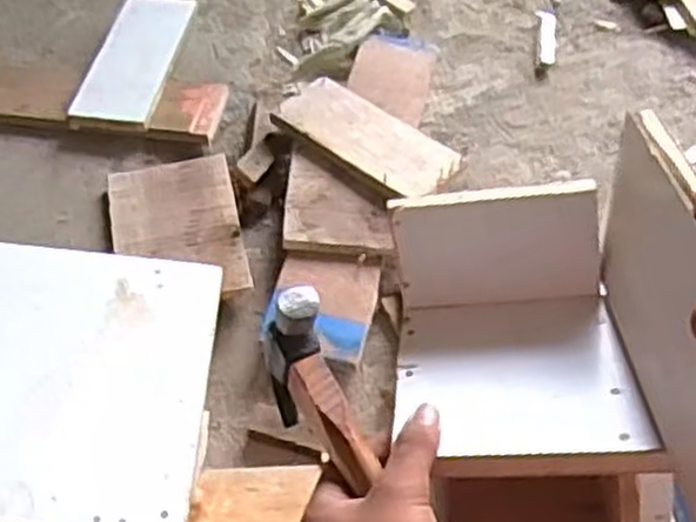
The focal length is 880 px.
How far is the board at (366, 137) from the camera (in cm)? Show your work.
Opposite edges: (290, 96), (442, 184)
Physical span ≈ 21.1 cm
Apparent span = √((442 − 290)² + (184 − 96)²) = 176 px
Distance from the camera = focal length × physical span ÷ apparent span = 880 × 21.1 ÷ 176 = 105.5 cm
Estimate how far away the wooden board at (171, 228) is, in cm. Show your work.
Opposite edges: (199, 157), (226, 297)
Physical span ≈ 16.2 cm
Apparent span = √((226 − 199)² + (297 − 157)²) = 143 px
Distance from the camera = focal length × physical span ÷ apparent span = 880 × 16.2 ÷ 143 = 99.7 cm
